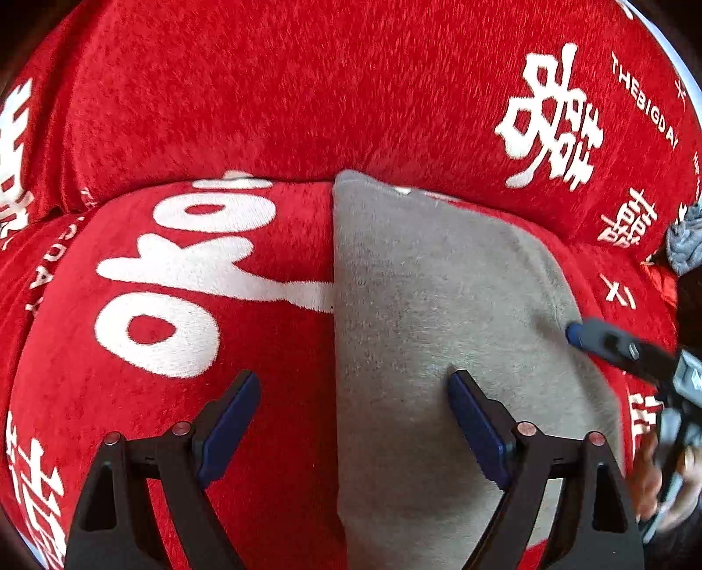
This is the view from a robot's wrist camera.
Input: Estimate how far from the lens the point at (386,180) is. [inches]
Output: 10.6 in
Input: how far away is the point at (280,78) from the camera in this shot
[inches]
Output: 6.2 in
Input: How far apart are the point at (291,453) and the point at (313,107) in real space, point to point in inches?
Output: 10.0 in
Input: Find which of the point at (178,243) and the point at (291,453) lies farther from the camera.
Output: the point at (178,243)
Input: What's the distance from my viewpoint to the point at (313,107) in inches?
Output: 7.3 in
